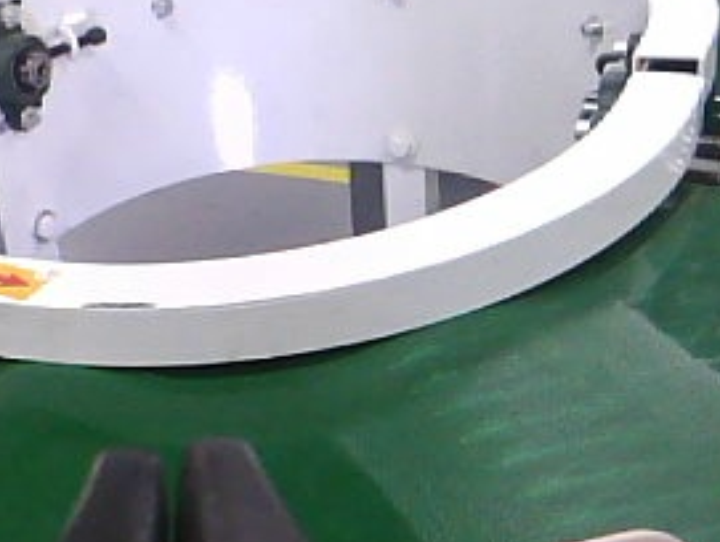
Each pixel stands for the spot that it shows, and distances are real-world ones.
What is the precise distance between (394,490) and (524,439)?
59 millimetres

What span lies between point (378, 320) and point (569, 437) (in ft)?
0.33

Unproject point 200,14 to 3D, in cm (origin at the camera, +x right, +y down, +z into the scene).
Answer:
(-13.5, -21.8, 110.4)

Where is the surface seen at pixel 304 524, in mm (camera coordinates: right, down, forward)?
(-22, 96, 504)

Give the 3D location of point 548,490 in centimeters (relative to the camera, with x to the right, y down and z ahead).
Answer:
(6.9, 8.2, 51.5)

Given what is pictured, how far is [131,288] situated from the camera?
58.3 cm

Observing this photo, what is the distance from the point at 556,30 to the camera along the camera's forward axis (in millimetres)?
981

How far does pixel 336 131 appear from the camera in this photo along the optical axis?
1.16 meters

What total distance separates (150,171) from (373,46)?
22.1 cm

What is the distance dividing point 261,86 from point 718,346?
0.63 m

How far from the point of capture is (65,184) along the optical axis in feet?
3.57

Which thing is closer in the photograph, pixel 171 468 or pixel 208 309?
pixel 171 468

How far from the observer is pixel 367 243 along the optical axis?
607 mm

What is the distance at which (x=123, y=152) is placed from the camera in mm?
1116

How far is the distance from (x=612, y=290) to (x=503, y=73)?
17.60 inches

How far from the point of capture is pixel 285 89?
3.740ft

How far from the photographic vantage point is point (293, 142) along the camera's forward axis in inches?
45.78

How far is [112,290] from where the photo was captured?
582 mm

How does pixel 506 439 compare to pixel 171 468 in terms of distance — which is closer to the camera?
pixel 171 468

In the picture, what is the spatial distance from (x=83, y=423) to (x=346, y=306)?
12.6cm
